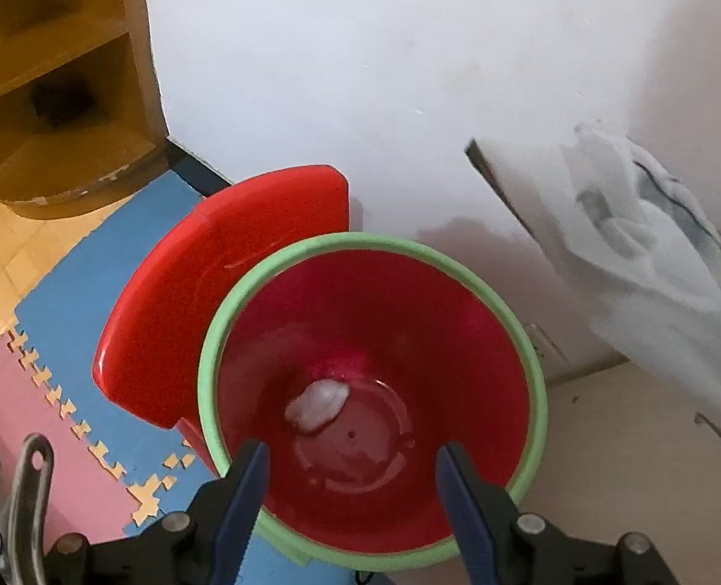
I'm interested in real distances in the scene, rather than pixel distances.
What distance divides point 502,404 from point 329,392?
199 mm

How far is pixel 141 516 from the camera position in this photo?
0.514m

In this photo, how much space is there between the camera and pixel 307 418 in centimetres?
39.1

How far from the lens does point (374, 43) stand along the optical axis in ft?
1.004

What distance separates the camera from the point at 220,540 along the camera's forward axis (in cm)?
6.6

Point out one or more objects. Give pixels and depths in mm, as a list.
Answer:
- white wall (366, 54): 320 mm
- red bin (428, 363): 366 mm
- pale wooden tabletop (644, 486): 203 mm

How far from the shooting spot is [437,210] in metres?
0.422

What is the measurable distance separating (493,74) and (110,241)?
0.780 metres

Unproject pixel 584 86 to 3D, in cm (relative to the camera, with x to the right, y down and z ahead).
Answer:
(16.7, -16.4, 21.9)

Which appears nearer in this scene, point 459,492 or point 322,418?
point 459,492

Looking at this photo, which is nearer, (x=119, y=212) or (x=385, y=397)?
(x=385, y=397)

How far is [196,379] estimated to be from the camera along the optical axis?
0.317 meters

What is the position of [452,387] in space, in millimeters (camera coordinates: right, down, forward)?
(89, 89, 346)

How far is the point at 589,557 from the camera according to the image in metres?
0.053

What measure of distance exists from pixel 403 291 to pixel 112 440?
614mm

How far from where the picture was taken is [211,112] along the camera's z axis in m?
0.541

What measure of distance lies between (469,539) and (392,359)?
0.321 m

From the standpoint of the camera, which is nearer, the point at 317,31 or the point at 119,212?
the point at 317,31
